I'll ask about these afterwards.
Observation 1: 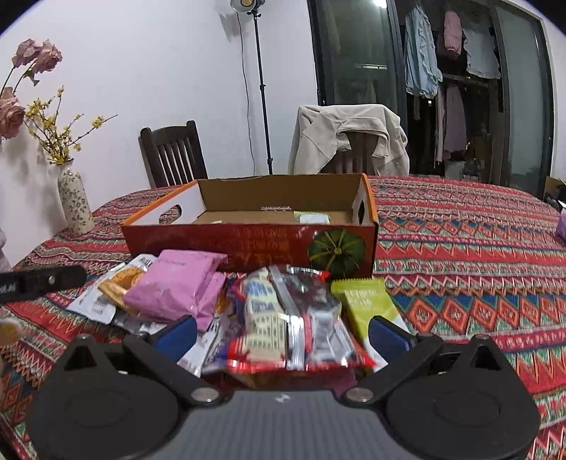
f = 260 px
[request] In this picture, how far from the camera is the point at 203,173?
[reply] Around 125.0 centimeters.
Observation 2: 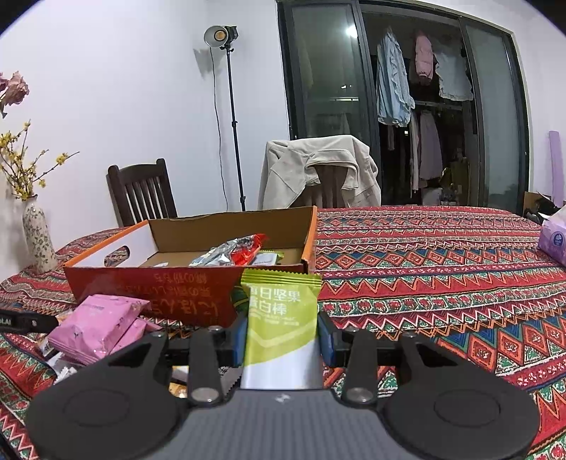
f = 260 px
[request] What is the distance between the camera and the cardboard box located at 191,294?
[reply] Roughly 23.8 centimeters.
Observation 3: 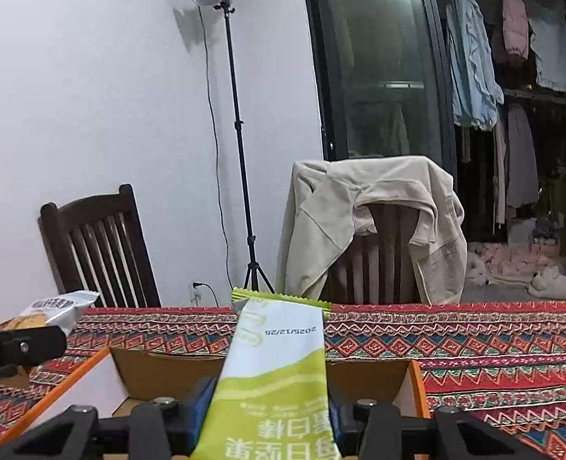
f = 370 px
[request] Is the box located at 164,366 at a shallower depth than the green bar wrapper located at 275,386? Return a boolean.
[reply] false
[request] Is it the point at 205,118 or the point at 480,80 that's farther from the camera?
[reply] The point at 480,80.
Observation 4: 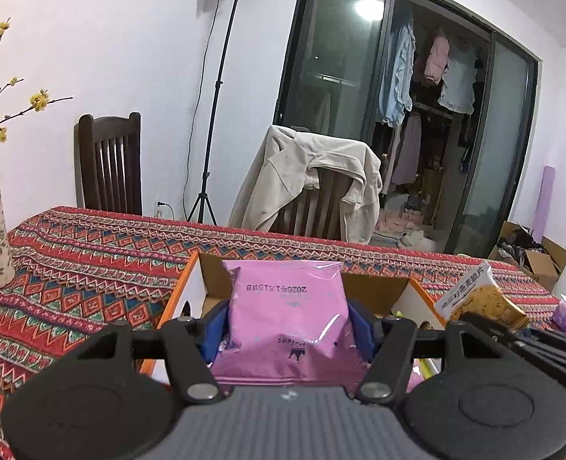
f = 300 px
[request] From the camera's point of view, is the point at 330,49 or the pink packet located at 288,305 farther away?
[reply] I think the point at 330,49.
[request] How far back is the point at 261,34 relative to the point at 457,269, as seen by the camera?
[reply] By about 89.3 centimeters.
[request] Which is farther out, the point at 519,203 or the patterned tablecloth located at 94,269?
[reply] The point at 519,203 is the more distant one.
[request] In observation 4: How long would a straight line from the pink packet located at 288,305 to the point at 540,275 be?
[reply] roughly 260.3 centimeters
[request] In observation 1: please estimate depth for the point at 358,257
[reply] It's about 25.9 centimeters away.
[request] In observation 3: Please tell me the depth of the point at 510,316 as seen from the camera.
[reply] Depth: 50.5 centimeters.
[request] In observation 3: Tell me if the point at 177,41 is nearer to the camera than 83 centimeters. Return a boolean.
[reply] false
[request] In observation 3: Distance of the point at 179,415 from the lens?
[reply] Looks like 9.0 centimeters.
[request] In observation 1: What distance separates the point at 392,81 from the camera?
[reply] 158.1 centimeters from the camera.
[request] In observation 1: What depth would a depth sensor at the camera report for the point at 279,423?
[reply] Close to 4.7 centimeters.
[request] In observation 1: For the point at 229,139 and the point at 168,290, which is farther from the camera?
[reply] The farther one is the point at 229,139.
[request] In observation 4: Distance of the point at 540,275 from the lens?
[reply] Somewhere near 169.0 centimeters.
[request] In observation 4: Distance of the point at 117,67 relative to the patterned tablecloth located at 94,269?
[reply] It's about 73.3 centimeters.
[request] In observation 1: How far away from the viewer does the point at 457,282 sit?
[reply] 25.6 centimeters or so.
